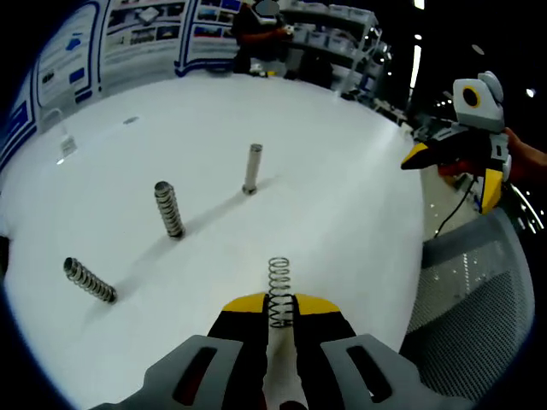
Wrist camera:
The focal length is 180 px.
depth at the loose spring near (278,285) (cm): 13.9
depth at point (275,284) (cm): 14.0
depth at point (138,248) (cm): 12.6
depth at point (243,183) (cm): 21.2
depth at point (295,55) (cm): 238.9
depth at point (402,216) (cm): 24.8
